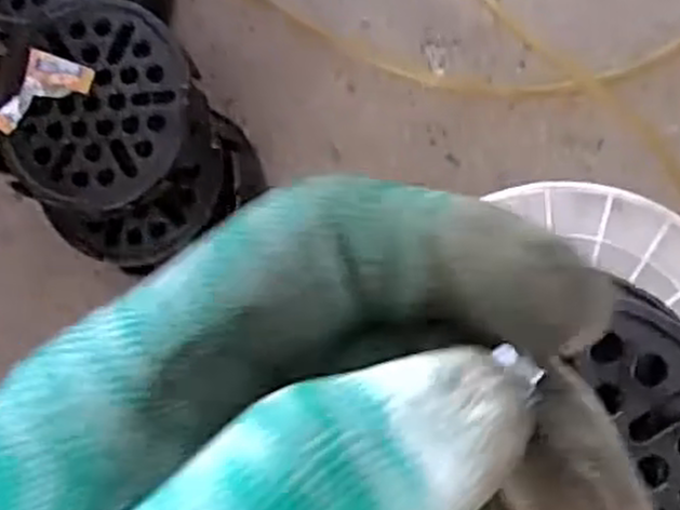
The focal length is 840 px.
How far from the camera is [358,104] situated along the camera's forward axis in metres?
0.618

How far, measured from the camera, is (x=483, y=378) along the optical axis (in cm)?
11.0

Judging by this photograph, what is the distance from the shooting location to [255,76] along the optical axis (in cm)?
62.7

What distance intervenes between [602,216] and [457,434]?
0.301m

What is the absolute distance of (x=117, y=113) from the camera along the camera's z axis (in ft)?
1.837

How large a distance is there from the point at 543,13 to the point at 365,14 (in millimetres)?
127

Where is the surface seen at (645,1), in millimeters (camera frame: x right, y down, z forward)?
(216, -179, 582)

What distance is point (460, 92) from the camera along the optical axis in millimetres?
609

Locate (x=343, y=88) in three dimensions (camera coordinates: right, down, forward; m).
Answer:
(0.005, -0.120, 0.619)

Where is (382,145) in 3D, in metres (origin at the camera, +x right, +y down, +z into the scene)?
(0.032, -0.079, 0.614)

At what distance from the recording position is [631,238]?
1.245 feet

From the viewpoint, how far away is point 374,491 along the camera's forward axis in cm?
9.3

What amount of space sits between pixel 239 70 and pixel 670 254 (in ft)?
1.193

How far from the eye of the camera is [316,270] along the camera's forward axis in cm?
12.5

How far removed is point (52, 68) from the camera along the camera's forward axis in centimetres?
57.2
